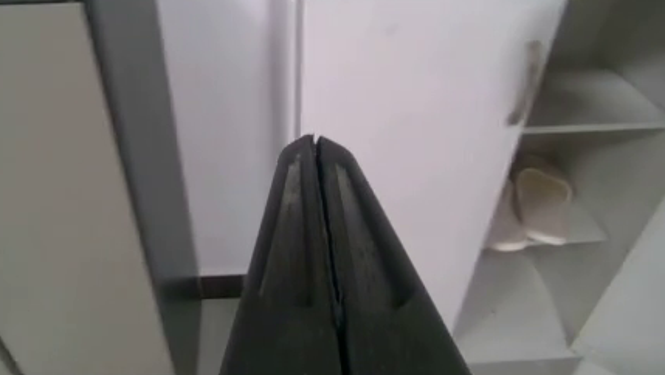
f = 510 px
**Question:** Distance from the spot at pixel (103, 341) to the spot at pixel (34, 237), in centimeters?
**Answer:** 22.6cm

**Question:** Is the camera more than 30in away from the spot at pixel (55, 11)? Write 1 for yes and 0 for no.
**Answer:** 0

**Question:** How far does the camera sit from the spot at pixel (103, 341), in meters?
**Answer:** 0.734m

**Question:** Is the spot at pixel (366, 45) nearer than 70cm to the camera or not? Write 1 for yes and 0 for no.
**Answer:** 1

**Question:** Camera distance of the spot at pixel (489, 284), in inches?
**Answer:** 39.6in

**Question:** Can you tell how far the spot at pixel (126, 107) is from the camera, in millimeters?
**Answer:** 514mm

